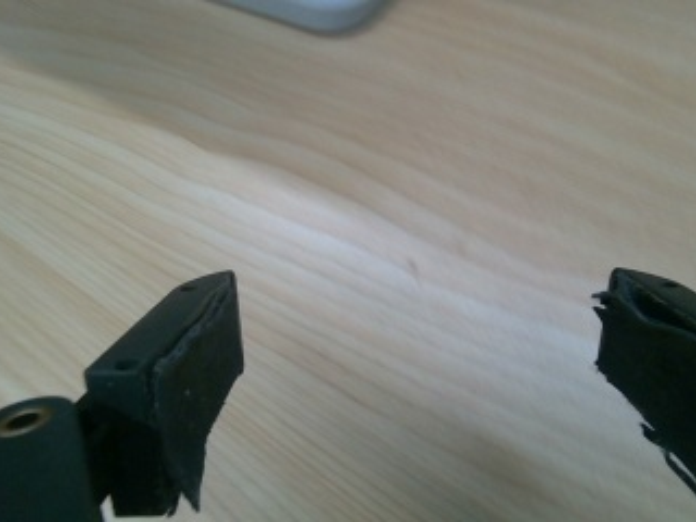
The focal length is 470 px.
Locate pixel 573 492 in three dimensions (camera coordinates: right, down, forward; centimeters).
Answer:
(5.9, 6.1, 11.9)

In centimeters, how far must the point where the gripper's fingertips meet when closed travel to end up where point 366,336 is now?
4.0

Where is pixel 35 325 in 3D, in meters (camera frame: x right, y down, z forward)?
(-0.101, 0.021, 0.159)

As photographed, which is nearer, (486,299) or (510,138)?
(486,299)

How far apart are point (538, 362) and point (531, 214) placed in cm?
5.5

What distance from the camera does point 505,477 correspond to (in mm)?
123

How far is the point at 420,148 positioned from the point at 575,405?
0.107 m

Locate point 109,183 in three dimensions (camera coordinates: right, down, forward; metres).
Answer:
(-0.091, -0.030, 0.189)

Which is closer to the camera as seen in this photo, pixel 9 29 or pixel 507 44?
pixel 507 44

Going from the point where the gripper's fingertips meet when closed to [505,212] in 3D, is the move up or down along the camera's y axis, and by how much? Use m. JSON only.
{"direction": "up", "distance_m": 0.024}

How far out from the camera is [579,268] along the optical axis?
0.498 feet

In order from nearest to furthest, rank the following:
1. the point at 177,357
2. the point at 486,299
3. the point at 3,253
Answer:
the point at 177,357
the point at 486,299
the point at 3,253

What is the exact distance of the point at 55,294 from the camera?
0.165 m

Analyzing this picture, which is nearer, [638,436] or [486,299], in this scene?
[638,436]

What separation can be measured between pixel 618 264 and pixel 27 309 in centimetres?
19.7

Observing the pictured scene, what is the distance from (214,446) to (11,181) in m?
0.139

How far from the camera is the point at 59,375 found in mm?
150

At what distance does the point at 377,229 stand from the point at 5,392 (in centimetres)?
12.5

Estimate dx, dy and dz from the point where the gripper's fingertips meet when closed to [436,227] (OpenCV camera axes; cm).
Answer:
(1.5, -1.8, 5.4)

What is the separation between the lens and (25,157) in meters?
0.200

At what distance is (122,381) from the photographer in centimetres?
6.3

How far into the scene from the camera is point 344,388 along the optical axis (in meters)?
0.139

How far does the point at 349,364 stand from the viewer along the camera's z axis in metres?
0.143

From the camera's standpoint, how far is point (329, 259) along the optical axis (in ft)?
0.531

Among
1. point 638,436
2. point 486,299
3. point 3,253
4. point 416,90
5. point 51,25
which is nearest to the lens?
point 638,436

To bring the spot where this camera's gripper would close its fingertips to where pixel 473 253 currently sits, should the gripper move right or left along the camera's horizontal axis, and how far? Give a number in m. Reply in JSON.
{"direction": "right", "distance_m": 0.026}

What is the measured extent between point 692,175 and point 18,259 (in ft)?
0.808
